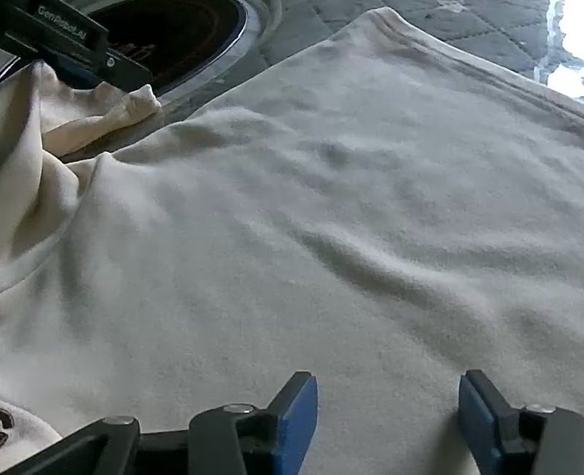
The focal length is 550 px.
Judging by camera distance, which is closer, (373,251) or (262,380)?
(262,380)

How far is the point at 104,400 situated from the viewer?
0.596ft

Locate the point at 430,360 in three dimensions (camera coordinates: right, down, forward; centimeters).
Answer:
(4.6, 4.1, 17.7)

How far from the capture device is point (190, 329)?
0.20 metres

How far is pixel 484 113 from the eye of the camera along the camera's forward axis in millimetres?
270

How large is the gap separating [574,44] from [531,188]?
0.16 metres

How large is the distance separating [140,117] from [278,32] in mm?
124

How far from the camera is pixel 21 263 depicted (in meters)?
0.24

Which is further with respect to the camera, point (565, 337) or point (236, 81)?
point (236, 81)

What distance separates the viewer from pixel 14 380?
0.640ft

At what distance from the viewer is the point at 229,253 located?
227mm

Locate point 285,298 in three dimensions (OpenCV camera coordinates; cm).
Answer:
(-0.3, 2.3, 20.6)

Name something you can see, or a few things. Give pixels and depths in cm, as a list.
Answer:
- sleeve (92, 111): 32.5 cm

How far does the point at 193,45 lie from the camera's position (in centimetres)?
39.4

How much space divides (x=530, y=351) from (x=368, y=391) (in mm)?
57

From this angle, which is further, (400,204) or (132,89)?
(132,89)

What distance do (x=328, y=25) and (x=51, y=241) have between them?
0.802 feet

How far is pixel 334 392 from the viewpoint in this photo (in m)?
0.17
